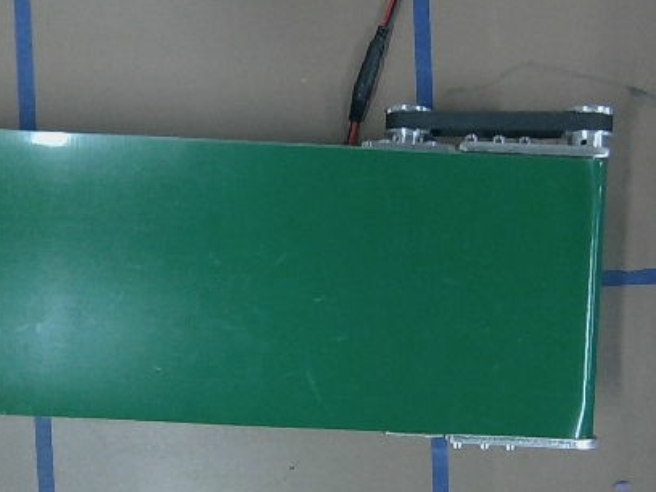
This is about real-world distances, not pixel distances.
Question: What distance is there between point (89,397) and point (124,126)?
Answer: around 0.169 metres

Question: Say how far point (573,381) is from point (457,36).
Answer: around 0.221 metres

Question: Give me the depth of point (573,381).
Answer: around 0.383 metres

